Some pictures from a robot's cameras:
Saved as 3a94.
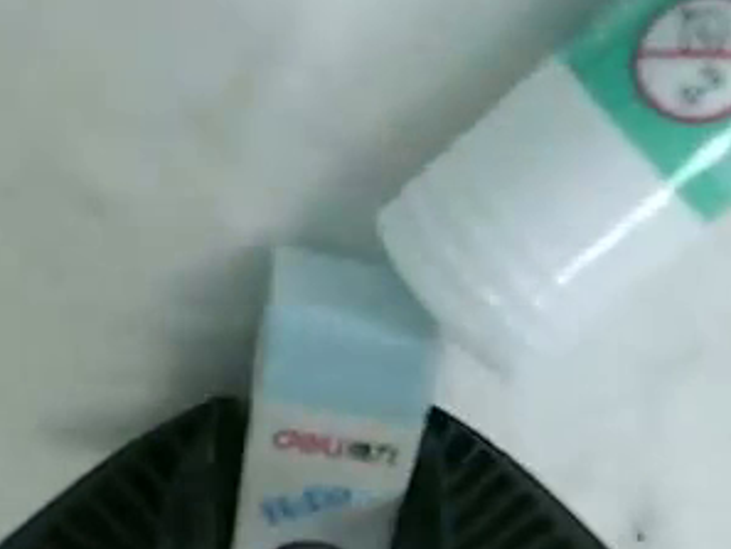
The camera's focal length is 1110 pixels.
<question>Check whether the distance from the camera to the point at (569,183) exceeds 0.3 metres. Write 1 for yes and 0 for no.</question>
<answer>0</answer>
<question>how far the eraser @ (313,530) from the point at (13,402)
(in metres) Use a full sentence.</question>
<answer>The point at (13,402) lies at a distance from the eraser @ (313,530) of about 0.045 metres.</answer>
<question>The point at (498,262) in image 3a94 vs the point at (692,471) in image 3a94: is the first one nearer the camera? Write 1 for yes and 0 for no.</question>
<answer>1</answer>
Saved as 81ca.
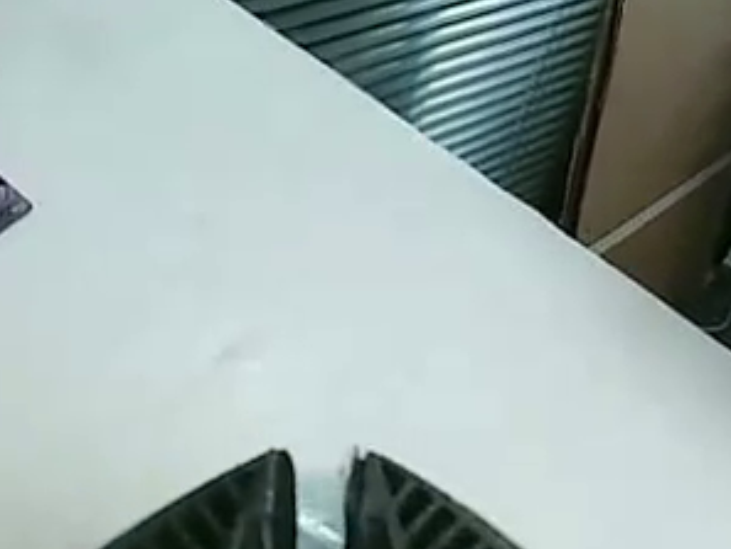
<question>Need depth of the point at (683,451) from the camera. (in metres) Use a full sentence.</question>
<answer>From where the picture was taken, the point at (683,451) is about 0.505 metres away.</answer>
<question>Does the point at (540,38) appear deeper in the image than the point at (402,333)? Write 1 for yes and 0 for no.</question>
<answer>1</answer>
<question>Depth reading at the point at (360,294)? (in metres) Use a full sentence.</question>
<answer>The distance from the camera to the point at (360,294) is 0.542 metres.</answer>
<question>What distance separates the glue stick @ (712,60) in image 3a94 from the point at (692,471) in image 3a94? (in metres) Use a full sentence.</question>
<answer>The distance of the glue stick @ (712,60) in image 3a94 from the point at (692,471) in image 3a94 is about 0.070 metres.</answer>
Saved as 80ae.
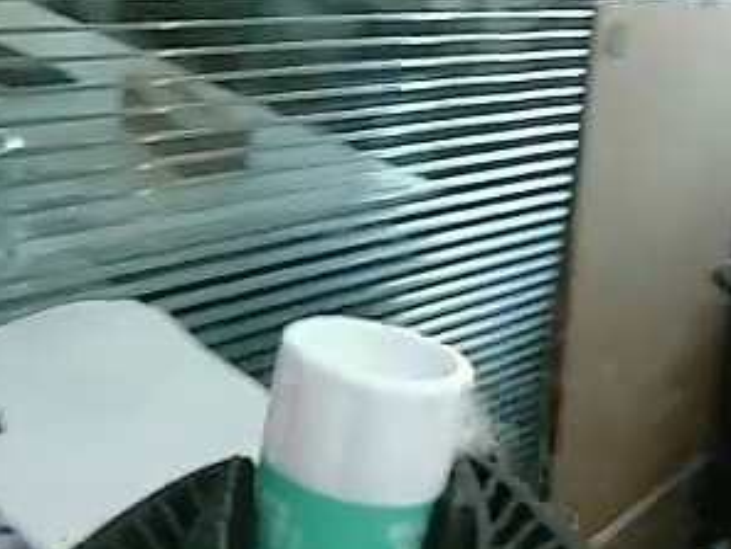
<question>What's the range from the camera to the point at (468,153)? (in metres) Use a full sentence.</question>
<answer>The point at (468,153) sits 1.195 metres from the camera.</answer>
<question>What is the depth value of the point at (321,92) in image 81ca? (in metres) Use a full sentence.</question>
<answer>The camera sees the point at (321,92) in image 81ca at a depth of 0.674 metres.</answer>
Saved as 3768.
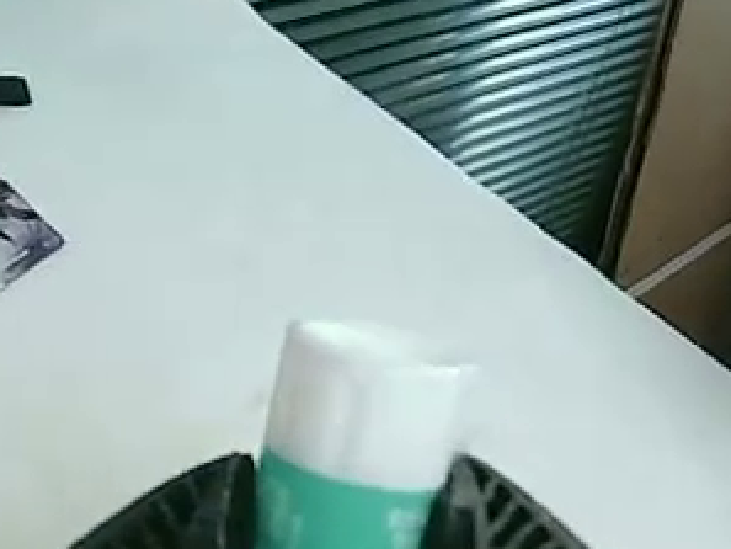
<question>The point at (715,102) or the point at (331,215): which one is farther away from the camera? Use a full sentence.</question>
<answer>Of the point at (715,102) and the point at (331,215), the one with the larger depth is the point at (715,102).</answer>
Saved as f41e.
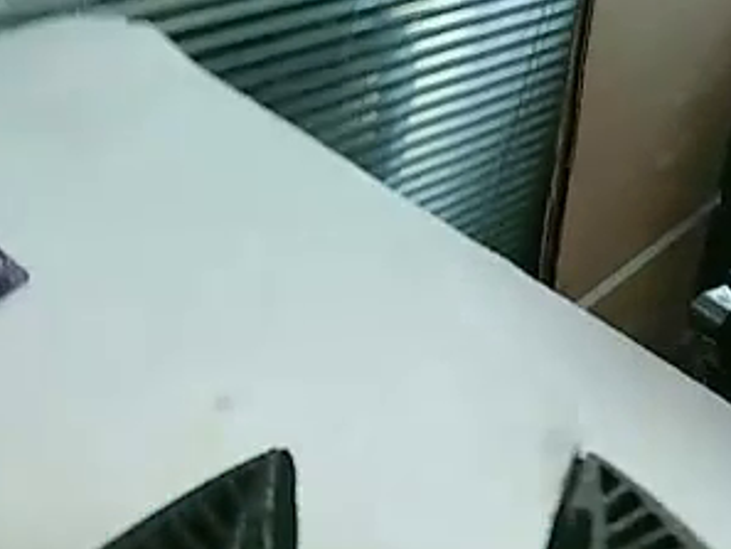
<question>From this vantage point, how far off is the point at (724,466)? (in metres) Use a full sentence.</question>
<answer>Measured from the camera, the point at (724,466) is 0.545 metres away.</answer>
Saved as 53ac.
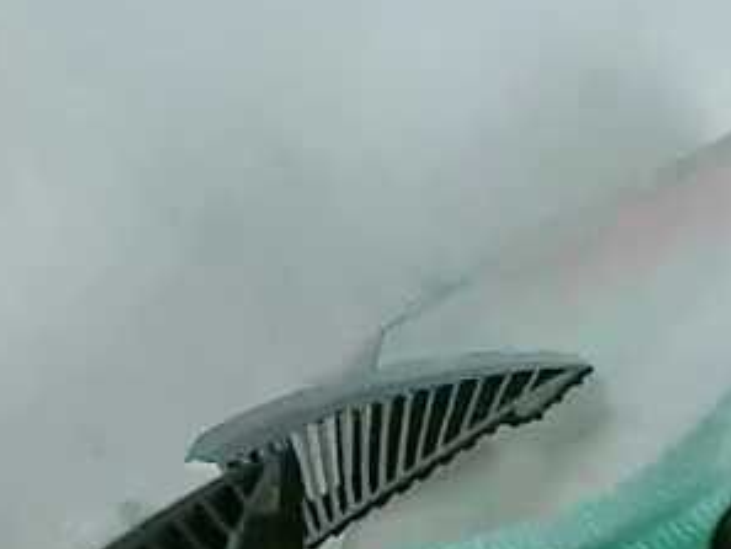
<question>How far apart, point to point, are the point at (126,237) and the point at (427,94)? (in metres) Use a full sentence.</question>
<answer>The segment joining the point at (126,237) and the point at (427,94) has a length of 0.118 metres.</answer>
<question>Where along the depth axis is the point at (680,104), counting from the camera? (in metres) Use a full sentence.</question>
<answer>The depth of the point at (680,104) is 0.367 metres.</answer>
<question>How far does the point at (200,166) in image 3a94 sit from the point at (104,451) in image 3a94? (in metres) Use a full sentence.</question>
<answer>The actual distance between the point at (104,451) in image 3a94 and the point at (200,166) in image 3a94 is close to 0.043 metres.</answer>
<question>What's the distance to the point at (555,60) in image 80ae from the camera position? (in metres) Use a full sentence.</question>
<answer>The point at (555,60) in image 80ae has a depth from the camera of 1.232 metres.</answer>
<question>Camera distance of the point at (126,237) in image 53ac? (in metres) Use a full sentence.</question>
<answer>The camera is separated from the point at (126,237) in image 53ac by 0.398 metres.</answer>
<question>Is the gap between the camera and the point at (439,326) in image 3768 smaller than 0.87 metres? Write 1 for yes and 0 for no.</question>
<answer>1</answer>
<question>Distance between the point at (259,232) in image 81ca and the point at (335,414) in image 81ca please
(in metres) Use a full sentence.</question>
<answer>Between the point at (259,232) in image 81ca and the point at (335,414) in image 81ca, the distance is 0.123 metres.</answer>
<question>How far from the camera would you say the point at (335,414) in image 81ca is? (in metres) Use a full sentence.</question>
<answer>The camera's distance to the point at (335,414) in image 81ca comes out to 0.480 metres.</answer>
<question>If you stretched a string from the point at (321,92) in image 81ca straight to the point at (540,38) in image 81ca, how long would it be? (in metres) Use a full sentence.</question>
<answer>Going straight from the point at (321,92) in image 81ca to the point at (540,38) in image 81ca covers 0.681 metres.</answer>
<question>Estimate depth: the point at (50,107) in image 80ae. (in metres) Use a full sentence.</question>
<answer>Seen from the camera, the point at (50,107) in image 80ae lies at a depth of 0.826 metres.</answer>
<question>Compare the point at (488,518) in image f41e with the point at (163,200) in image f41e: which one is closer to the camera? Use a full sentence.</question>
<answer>Of the point at (488,518) in image f41e and the point at (163,200) in image f41e, the lower depth value goes to the point at (488,518) in image f41e.</answer>
